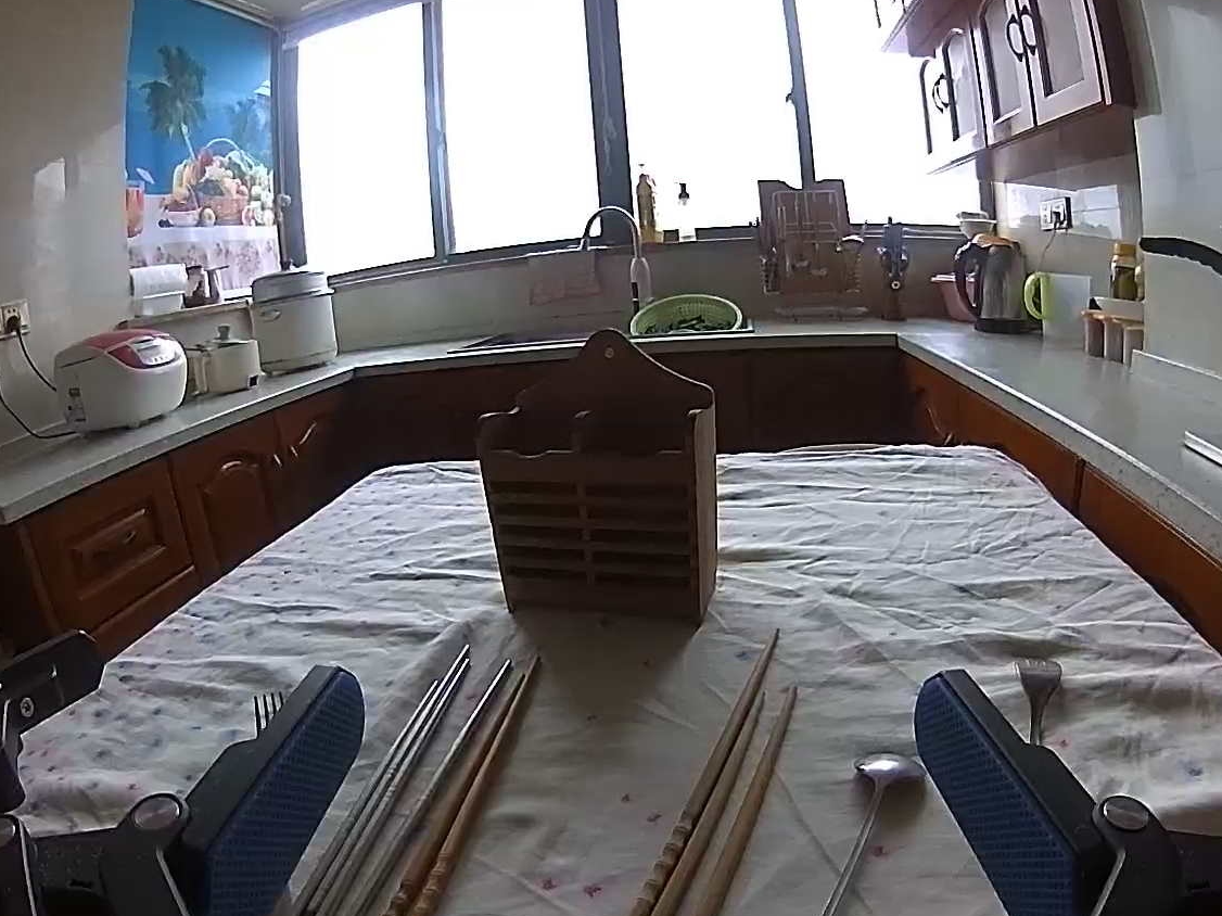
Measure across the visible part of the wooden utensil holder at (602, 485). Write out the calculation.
Physical size ≈ 19.4 cm
Edge pixels: (596, 331), (596, 612)
Size in pixels = 612 − 331 = 281 px
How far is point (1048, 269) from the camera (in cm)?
158.9
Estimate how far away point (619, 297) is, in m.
2.08
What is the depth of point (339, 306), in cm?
230.8
